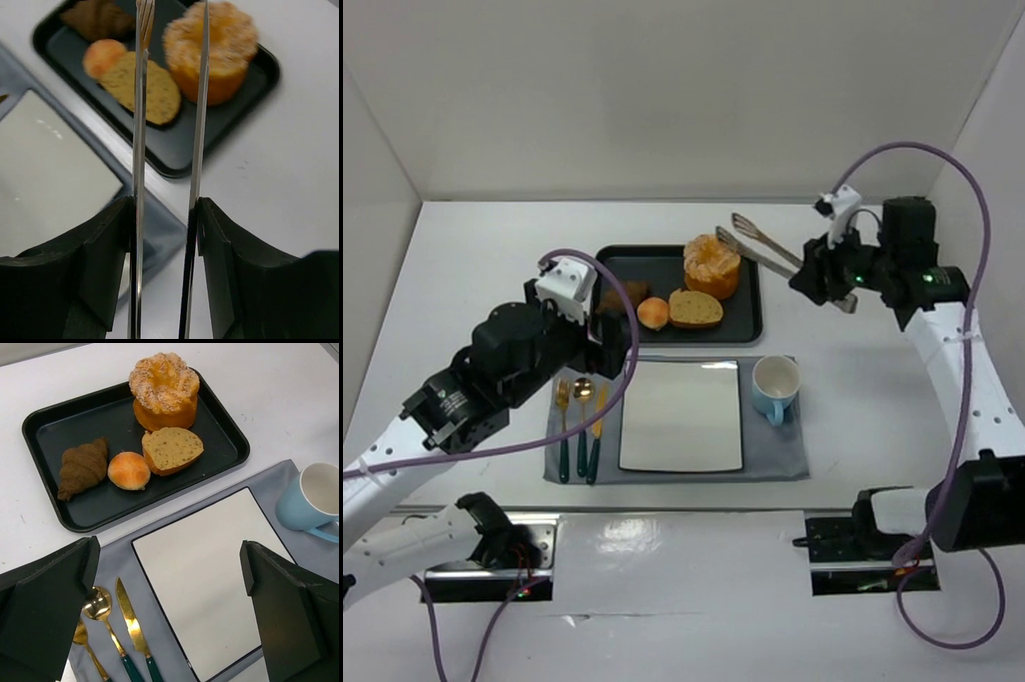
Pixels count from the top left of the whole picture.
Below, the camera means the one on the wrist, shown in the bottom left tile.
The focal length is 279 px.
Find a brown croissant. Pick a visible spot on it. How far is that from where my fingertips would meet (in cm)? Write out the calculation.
Where the fingertips would meet: at (168, 546), depth ≈ 14.9 cm
Brown croissant: at (82, 466), depth ≈ 41.4 cm
Ahead = object depth − fingertip depth = 41.4 − 14.9 = 26.5 cm
Right of the fingertips ≈ -13.9 cm
Down from the fingertips ≈ -8.9 cm
Total distance = √(ahead² + right² + down²) = √(26.5² + (-13.9)² + (-8.9)²) = 31.2 cm
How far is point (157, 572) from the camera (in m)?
0.40
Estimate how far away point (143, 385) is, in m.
0.44
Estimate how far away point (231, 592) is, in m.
0.40
